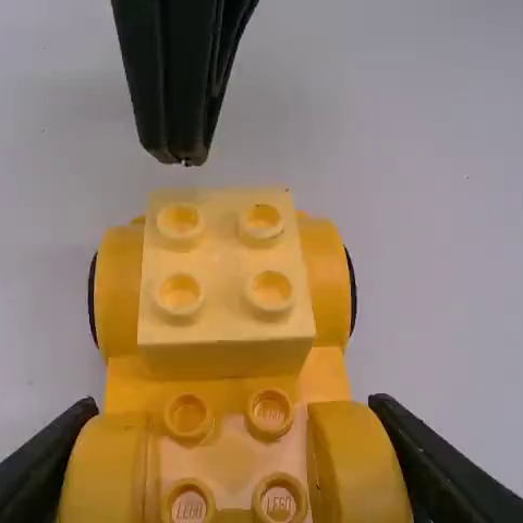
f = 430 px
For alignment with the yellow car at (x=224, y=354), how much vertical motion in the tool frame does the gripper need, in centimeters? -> You need 2.3cm up.
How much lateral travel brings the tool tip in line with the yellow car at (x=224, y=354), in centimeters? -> That's 0.2cm left.
